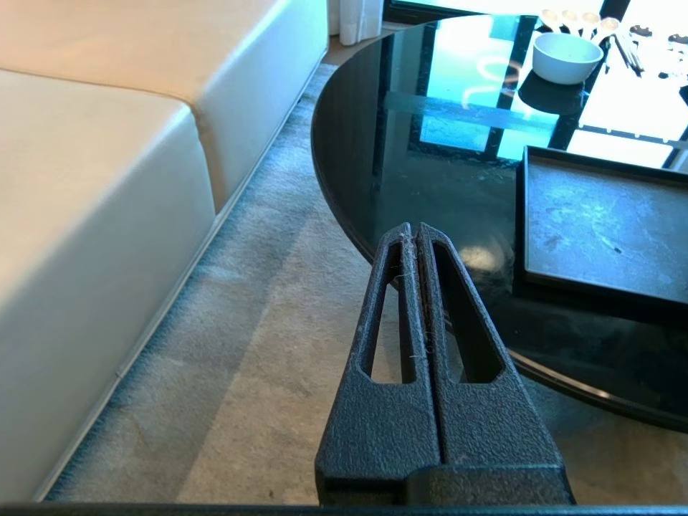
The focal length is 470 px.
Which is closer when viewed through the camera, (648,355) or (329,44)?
(648,355)

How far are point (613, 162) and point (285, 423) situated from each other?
0.672 meters

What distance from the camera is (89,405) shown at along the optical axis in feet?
2.247

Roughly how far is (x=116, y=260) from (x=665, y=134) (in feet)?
2.769

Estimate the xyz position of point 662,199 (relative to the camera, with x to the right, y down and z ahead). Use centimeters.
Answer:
(41.1, -7.5, 58.3)

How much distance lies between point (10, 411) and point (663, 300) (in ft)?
2.307

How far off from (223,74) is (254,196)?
418 millimetres

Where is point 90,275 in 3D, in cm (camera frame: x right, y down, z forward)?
(-32.0, 2.3, 61.6)

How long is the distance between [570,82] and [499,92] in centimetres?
14.2

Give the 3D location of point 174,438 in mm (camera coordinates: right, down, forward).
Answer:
(-292, 314, 827)

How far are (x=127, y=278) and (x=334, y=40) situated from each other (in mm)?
1875

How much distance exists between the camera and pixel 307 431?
2.732 feet

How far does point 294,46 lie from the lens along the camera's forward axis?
4.147ft

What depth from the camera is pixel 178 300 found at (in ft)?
3.394

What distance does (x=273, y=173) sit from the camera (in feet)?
4.351

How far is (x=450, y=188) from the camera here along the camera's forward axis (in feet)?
1.976

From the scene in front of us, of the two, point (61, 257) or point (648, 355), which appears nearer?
point (648, 355)

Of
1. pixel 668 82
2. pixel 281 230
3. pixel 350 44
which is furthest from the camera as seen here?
pixel 350 44

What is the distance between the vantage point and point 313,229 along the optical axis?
117.8 cm

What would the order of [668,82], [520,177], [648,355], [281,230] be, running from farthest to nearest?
1. [281,230]
2. [668,82]
3. [520,177]
4. [648,355]

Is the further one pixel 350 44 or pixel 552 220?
pixel 350 44

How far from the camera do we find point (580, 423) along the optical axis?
0.831m

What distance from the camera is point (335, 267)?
1092mm
